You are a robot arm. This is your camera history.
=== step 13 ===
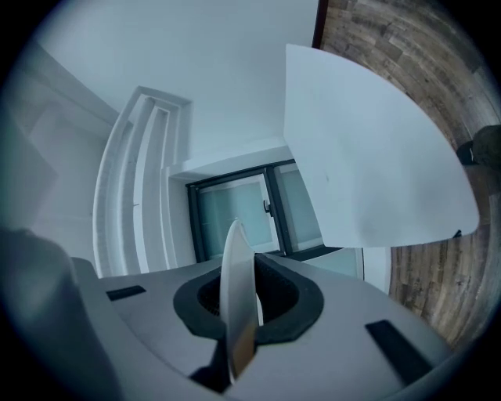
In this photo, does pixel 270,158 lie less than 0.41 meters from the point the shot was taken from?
no
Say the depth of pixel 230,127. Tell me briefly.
In camera coordinates, pixel 230,127 has a depth of 0.954 meters.
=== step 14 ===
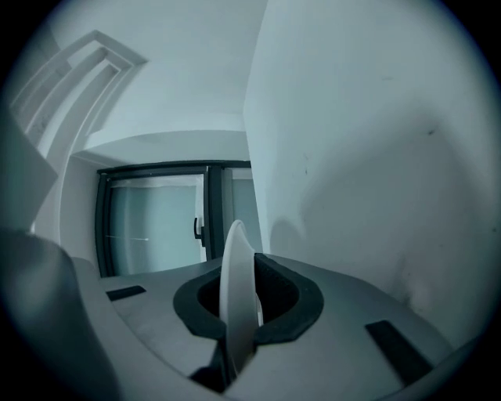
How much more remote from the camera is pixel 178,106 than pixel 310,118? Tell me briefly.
The range offset of pixel 178,106 beyond pixel 310,118 is 0.305 meters.
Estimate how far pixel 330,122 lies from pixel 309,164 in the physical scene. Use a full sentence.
In the real scene, pixel 309,164 and pixel 330,122 are separated by 0.041 meters, point to point.
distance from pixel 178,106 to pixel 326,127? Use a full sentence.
The segment joining pixel 178,106 and pixel 326,127 has a length of 0.612 meters.
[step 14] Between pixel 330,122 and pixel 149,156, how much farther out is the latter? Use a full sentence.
The depth of pixel 149,156 minus the depth of pixel 330,122 comes out to 0.433 meters.
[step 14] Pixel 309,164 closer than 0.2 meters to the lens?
yes
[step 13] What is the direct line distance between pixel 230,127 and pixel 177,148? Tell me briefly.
The distance of pixel 230,127 from pixel 177,148 is about 0.575 meters.
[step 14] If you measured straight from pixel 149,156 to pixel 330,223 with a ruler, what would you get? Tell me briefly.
Straight-line distance, pixel 149,156 to pixel 330,223: 0.788 meters.
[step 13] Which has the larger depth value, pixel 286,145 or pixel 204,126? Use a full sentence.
Of pixel 286,145 and pixel 204,126, the more remote from the camera is pixel 204,126.
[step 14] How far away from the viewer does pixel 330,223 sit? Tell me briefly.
Pixel 330,223 sits 0.082 meters from the camera.
